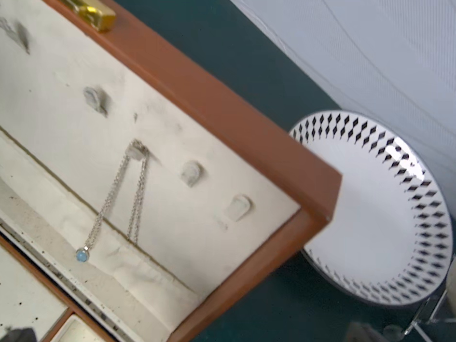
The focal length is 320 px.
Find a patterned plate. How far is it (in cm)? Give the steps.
Position in the image: (382, 249)
Edge pixels: (364, 116), (385, 304)
Apparent span = sqrt((385 - 364)**2 + (304 - 116)**2) = 189 px
Physical span ~ 20.5 cm
Distance from the camera = focal length * physical span / apparent span = 320 * 20.5 / 189 = 34.7 cm
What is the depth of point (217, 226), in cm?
16.7
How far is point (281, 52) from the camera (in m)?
0.501
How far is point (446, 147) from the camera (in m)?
0.413
